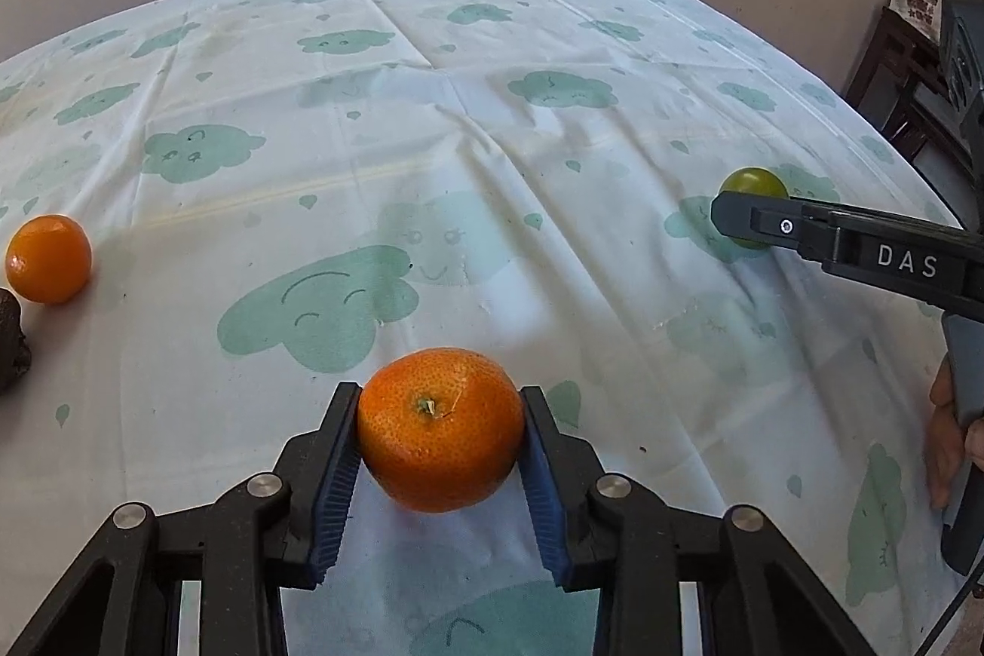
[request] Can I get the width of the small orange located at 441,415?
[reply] 1.4 inches wide.
